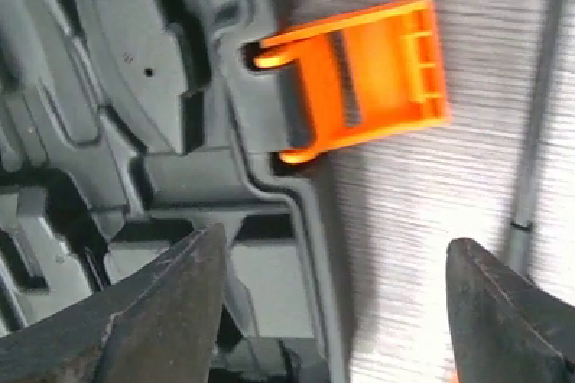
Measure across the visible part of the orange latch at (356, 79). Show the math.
Real span ≈ 3.7 cm
Endpoints: (338, 15), (373, 139)
Span in pixels = sqrt((373 - 338)^2 + (139 - 15)^2) = 129 px
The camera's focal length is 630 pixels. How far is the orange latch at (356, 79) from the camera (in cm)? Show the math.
Depth = focal length * real span / span in pixels = 630 * 3.7 / 129 = 18.1 cm
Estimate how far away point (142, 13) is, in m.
0.183
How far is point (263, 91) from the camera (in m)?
0.168
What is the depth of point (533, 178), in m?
0.193
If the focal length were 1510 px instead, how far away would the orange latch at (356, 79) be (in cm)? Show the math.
Depth = focal length * real span / span in pixels = 1510 * 3.7 / 129 = 43.3 cm
